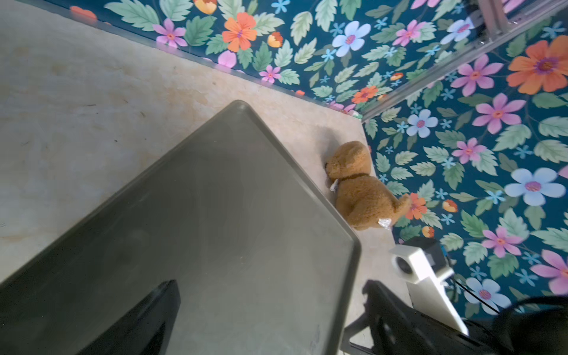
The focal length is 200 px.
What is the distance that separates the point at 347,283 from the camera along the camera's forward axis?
20.3 centimetres

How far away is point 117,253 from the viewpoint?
10.8cm

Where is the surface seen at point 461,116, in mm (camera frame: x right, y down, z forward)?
(570, -179, 601)

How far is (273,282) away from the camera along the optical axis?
0.159 m

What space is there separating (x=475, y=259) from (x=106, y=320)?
84.4 cm

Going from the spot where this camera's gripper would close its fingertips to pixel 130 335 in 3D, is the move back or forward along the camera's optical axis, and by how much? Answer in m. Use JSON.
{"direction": "back", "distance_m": 0.035}

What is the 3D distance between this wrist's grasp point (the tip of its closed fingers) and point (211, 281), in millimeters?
59

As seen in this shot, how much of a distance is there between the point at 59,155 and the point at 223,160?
0.265m

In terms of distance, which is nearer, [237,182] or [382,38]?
[237,182]

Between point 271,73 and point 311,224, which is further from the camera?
point 271,73

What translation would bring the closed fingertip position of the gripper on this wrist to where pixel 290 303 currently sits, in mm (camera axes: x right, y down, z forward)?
(13, 45, 67)

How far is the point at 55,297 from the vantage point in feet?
0.299

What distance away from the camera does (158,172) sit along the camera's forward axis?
13.0 cm

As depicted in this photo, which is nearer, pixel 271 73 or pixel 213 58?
pixel 213 58

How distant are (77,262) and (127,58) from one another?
1.254ft

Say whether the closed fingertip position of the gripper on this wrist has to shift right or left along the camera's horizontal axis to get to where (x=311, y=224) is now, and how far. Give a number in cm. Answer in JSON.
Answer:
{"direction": "right", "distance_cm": 3.7}

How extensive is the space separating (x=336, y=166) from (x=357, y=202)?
0.107 metres

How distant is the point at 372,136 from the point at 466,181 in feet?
1.094

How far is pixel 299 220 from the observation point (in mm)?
191

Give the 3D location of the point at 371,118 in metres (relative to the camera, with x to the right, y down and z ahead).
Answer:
(0.400, -0.233, 0.815)

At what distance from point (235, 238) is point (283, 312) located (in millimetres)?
68

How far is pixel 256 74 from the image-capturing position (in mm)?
535

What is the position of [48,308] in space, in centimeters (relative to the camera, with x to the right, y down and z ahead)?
(-10.2, 5.5, 8.9)

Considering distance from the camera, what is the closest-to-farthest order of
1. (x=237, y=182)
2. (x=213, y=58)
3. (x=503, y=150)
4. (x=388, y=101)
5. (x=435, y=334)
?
1. (x=435, y=334)
2. (x=237, y=182)
3. (x=213, y=58)
4. (x=503, y=150)
5. (x=388, y=101)

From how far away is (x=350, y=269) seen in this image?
0.692 feet

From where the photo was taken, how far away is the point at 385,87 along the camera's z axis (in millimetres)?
687

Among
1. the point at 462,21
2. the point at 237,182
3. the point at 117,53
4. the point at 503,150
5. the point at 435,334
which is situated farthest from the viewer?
the point at 503,150
